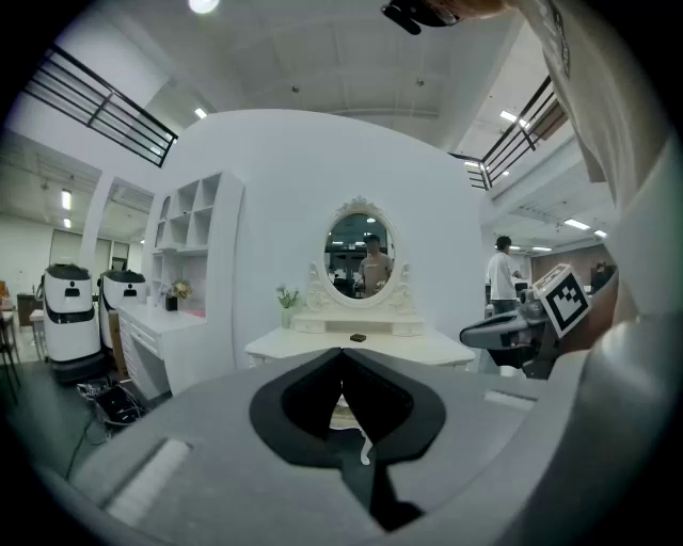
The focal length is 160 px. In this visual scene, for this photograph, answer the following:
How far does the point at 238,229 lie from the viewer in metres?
1.219

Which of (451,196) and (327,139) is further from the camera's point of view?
(327,139)

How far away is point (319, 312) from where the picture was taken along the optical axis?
1.032m

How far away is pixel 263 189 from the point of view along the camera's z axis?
3.996 feet

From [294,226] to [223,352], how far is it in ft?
3.773

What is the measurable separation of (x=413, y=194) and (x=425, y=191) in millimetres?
103

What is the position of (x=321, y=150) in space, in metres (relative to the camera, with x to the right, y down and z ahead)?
(-0.167, -1.026, 1.180)

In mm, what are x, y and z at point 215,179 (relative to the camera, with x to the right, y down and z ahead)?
(-1042, -758, 1022)

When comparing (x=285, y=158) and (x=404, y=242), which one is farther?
(x=285, y=158)

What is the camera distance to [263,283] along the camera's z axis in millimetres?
1155

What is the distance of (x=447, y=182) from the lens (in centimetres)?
104.1

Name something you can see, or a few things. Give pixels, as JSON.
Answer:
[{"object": "table", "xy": [363, 344]}, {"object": "person", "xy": [502, 280]}]

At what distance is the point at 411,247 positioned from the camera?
1038mm

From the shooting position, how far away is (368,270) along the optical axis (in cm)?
107.7

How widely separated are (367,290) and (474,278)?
0.794 meters

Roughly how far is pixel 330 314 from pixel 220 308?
33.63 inches

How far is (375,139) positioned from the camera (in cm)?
113.5
